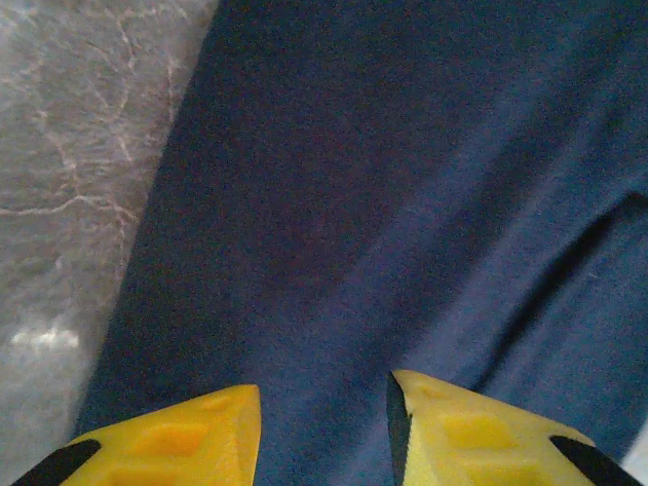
depth at point (x=303, y=138) (inches): 3.4
point (x=249, y=473) → point (x=643, y=290) length (inches): 6.2
point (x=310, y=431) minus point (x=107, y=401) depth (inches): 1.0
